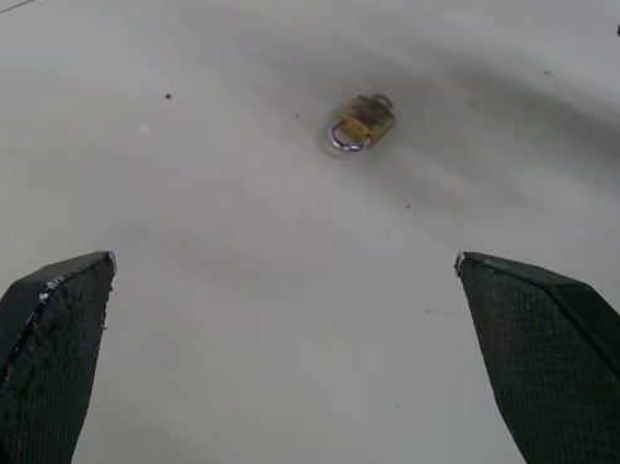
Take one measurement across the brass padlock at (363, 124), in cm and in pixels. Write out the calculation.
Physical span ≈ 2.3 cm
Edges: (346, 107), (378, 139)
Span in the image = √((378 − 346)² + (139 − 107)²) = 45 px
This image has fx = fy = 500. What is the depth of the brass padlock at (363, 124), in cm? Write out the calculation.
Distance from the camera = focal length × physical span ÷ span in the image = 500 × 2.3 ÷ 45 = 25.6 cm
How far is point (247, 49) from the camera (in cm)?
26.2
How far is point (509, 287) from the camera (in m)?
0.084
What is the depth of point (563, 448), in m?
0.069
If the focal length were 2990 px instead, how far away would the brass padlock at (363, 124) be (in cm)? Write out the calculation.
Distance from the camera = focal length × physical span ÷ span in the image = 2990 × 2.3 ÷ 45 = 152.8 cm
